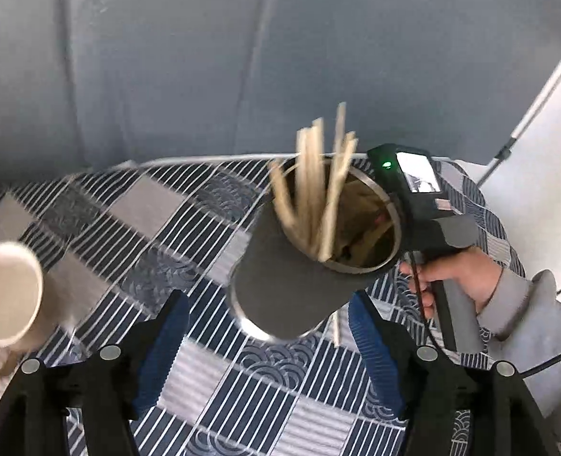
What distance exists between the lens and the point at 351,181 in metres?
0.237

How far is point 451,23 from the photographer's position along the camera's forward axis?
0.972 feet

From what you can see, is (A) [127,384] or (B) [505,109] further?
(B) [505,109]

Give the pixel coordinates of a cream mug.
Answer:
(5, 291)

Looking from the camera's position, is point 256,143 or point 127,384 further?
point 256,143

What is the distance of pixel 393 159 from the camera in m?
0.254

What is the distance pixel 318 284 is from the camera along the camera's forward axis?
0.616 ft

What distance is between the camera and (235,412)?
244 mm

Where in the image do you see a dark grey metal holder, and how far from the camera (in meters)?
[292, 282], 0.197 meters

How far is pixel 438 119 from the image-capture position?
0.487 metres

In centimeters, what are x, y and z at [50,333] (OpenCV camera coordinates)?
(-22.7, 10.8, 21.2)

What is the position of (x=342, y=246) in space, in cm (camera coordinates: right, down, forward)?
(5.7, 1.7, 26.7)

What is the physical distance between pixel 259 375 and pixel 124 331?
145mm

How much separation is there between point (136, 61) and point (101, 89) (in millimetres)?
54

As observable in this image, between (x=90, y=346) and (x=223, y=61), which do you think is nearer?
(x=90, y=346)

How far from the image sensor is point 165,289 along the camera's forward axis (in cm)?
29.4

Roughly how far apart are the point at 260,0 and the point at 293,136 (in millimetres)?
221

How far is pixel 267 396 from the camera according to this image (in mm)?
262

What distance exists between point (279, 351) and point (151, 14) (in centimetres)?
36.9
